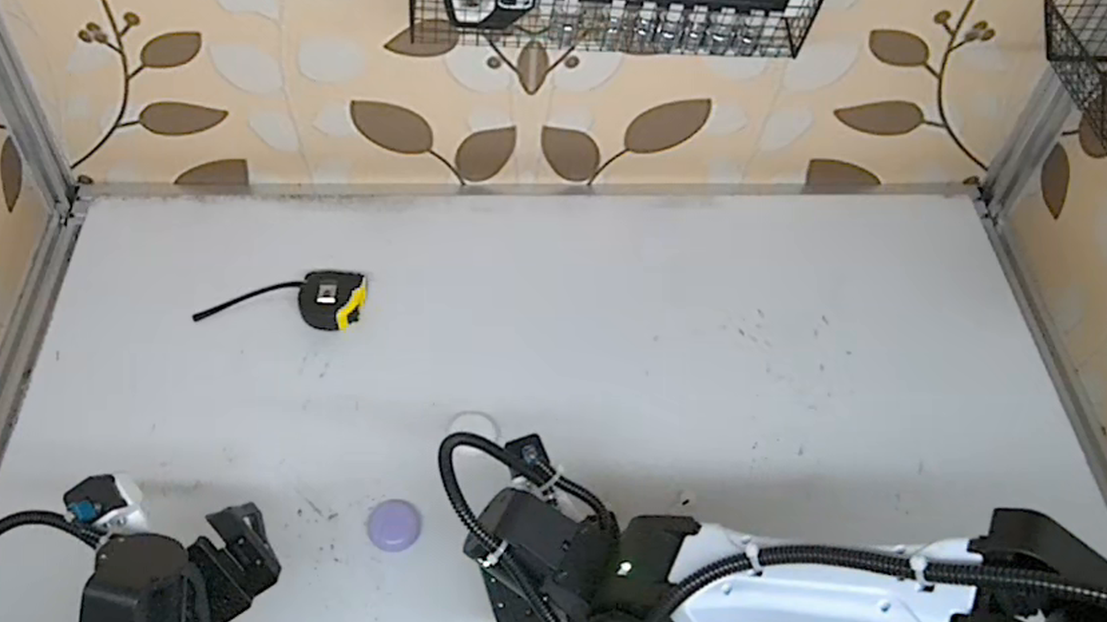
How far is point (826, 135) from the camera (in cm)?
118.5
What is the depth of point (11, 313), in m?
1.17
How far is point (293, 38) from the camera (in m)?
1.09
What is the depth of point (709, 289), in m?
1.14
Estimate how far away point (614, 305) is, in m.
1.11
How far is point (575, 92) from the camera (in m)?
1.14
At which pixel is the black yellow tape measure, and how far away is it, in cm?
(325, 300), 108.0 cm
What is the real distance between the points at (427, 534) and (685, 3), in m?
0.54
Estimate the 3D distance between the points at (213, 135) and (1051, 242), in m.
1.02
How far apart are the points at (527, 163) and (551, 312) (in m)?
0.23
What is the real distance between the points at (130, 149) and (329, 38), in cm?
30.8
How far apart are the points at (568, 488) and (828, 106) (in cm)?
64.9
